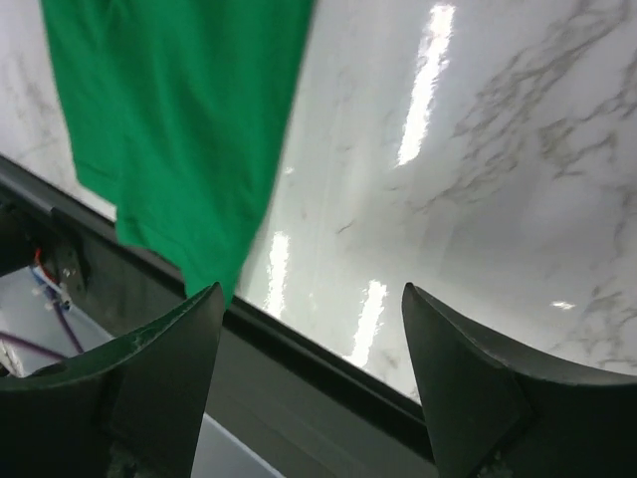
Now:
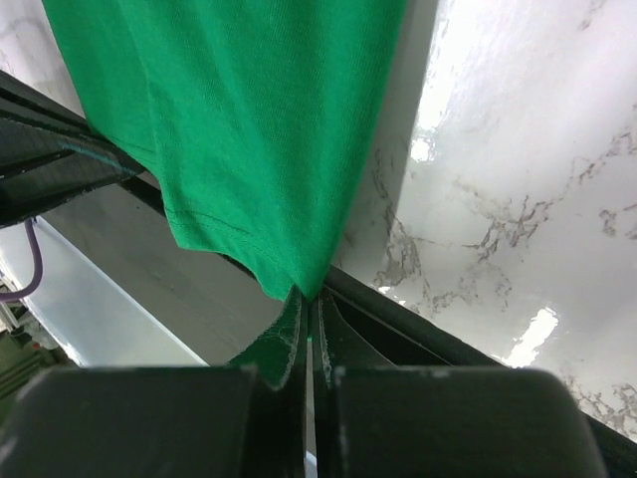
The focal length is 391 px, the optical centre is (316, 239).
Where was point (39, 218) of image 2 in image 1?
[73, 307]
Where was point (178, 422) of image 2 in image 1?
on the gripper
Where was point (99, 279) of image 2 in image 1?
hidden
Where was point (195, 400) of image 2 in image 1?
on the gripper
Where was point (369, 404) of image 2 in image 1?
on the gripper
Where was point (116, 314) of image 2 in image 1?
hidden
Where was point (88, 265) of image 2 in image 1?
hidden
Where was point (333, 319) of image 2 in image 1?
on the gripper
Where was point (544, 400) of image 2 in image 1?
on the gripper
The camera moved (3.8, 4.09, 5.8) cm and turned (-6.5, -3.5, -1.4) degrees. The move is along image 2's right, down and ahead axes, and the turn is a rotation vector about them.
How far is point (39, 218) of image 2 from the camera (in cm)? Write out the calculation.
In image 1: (73, 307)
Lens distortion: small
Without the rotation = (73, 307) rotated by (6.5, 3.5, 1.4) degrees = (107, 255)
Shift in x = 107 - 39 = 68 px
Pixels from centre = 107 - 316 = -209 px
Depth = (focal length · move right - pixels from centre · move ahead) / shift = (391 · 3.8 - (-209) · 5.8) / 68 = (1485.8 - (-1212.2)) / 68 = 2698 / 68 = 39.7 cm
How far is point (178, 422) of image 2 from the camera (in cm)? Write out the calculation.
In image 1: it moves with the camera, so can't triangulate
Depth ≈ 3.1 cm
